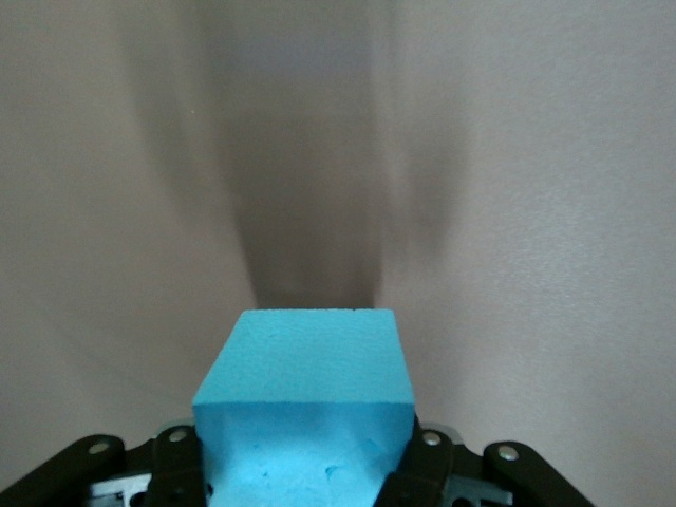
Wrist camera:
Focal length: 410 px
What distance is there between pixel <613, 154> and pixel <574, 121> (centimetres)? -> 1.9 centimetres
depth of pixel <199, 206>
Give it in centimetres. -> 20.5 centimetres
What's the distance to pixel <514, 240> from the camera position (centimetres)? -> 17.3 centimetres
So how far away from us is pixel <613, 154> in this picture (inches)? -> 6.0 inches
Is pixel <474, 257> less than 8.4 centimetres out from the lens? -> no
